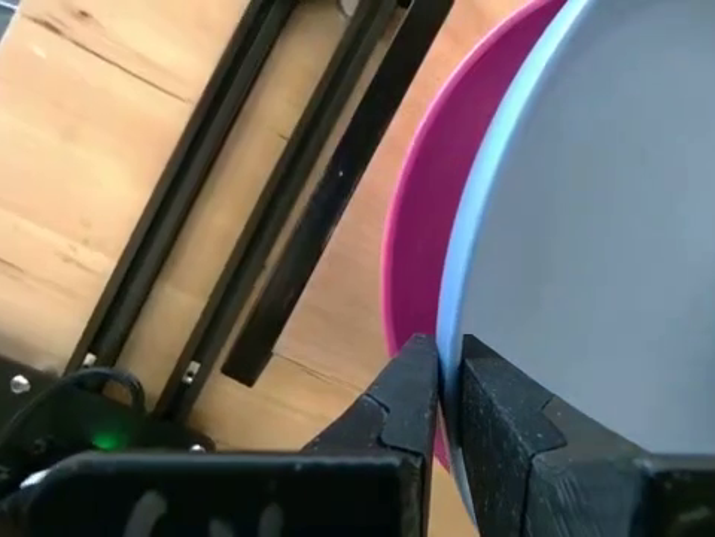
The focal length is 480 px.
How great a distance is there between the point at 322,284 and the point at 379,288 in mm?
38

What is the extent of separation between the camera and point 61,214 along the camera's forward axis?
0.308 m

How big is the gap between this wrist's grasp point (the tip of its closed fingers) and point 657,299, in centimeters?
7.7

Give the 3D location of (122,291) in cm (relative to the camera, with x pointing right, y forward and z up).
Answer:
(-14.1, 30.6, -1.4)

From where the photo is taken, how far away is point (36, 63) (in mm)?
301

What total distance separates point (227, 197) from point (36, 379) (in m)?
0.151

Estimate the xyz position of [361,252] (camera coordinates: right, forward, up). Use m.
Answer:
(0.003, 0.327, 0.010)

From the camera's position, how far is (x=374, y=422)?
65 millimetres

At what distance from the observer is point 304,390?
0.332m

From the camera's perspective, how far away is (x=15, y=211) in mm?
307

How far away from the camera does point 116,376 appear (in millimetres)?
295

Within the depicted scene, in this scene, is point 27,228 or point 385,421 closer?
point 385,421

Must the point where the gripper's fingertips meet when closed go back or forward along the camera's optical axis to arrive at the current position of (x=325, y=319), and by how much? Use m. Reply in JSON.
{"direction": "forward", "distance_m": 0.221}

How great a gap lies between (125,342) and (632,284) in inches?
11.49

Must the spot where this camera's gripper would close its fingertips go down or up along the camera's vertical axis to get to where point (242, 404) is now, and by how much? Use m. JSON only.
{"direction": "down", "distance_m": 0.071}

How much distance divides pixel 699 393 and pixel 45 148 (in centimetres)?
35.5

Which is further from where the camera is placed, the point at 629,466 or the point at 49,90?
the point at 49,90

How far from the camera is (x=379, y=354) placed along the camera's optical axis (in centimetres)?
33.4

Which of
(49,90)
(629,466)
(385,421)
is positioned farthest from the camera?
(49,90)

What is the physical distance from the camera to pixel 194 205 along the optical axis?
31.4cm

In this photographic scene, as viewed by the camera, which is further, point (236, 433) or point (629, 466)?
point (236, 433)

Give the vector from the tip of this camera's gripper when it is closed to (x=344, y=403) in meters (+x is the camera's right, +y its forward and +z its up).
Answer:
(-0.029, 0.228, -0.073)

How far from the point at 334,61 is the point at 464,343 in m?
0.257

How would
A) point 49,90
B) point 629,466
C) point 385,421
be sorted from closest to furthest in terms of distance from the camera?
point 629,466 → point 385,421 → point 49,90

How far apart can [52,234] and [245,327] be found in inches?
4.96

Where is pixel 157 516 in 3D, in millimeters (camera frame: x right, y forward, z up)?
(-15, 37, -18)

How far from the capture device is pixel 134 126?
0.307 meters
